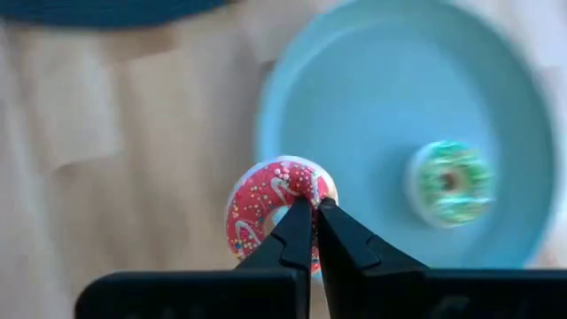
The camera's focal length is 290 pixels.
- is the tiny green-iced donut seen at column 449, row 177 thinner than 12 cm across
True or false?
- True.
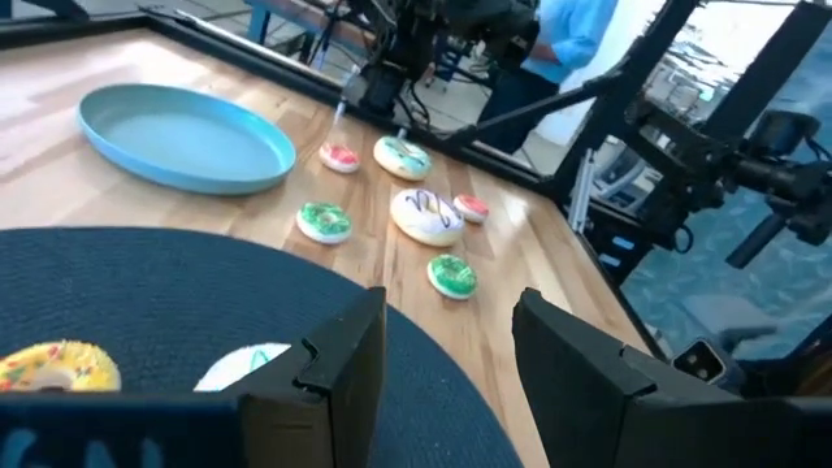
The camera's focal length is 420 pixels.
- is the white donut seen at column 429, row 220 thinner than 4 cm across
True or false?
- False.
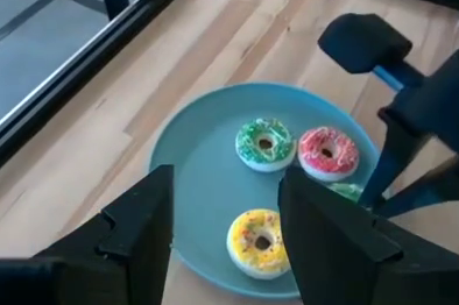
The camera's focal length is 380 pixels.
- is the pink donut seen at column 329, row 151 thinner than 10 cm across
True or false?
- True.
